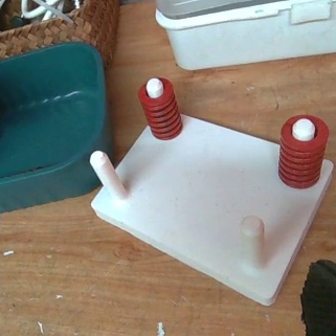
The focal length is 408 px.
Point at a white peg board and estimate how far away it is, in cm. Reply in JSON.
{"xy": [208, 196], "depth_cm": 32.4}
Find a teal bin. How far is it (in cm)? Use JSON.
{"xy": [41, 112], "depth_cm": 46.0}
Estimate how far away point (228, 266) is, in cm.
28.7
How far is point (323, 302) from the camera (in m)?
0.086
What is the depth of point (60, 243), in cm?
35.6
